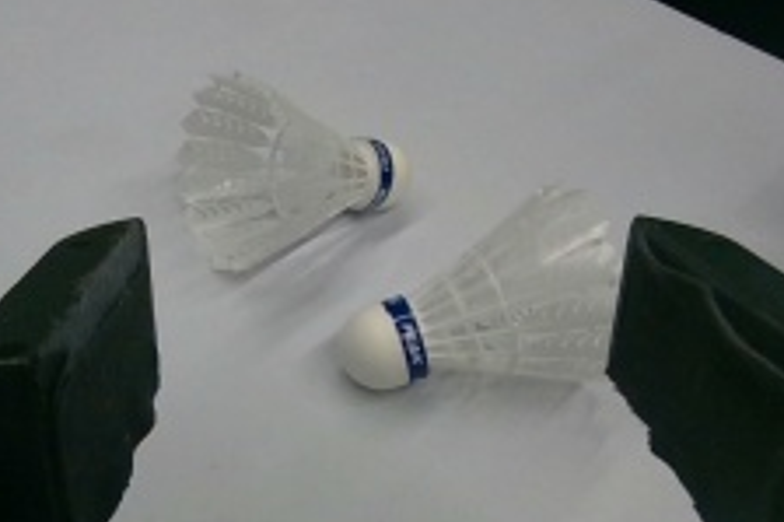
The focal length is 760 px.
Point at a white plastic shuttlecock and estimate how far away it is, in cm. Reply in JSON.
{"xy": [274, 173], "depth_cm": 27.2}
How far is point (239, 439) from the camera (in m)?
0.216
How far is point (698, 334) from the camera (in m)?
0.085
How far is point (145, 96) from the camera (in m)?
0.319
